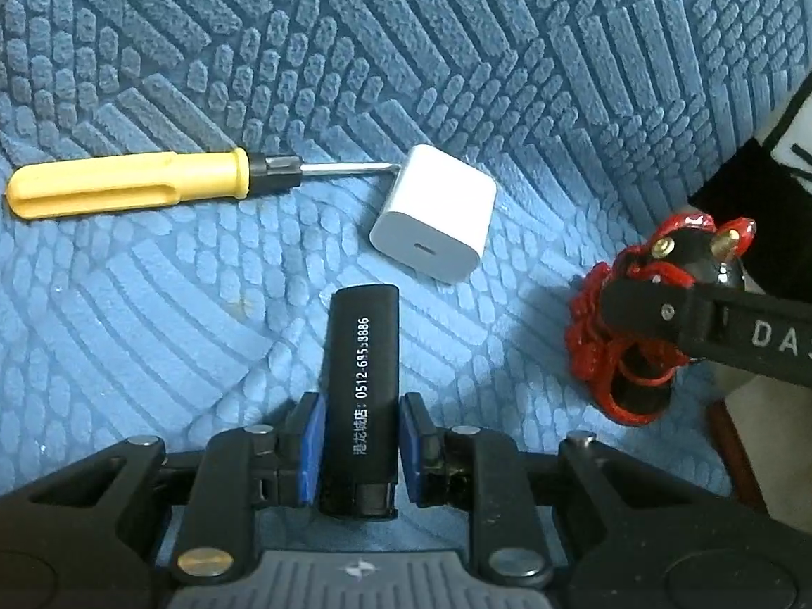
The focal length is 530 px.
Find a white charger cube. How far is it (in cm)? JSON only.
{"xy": [435, 225], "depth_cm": 19.2}
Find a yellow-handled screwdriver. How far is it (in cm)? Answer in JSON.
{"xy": [132, 183], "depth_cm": 17.2}
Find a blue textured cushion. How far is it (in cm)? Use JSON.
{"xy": [294, 17], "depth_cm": 15.6}
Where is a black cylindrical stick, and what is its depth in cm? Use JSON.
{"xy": [364, 348], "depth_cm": 16.4}
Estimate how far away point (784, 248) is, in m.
0.206
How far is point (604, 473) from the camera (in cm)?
8.4
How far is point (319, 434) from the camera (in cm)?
13.1
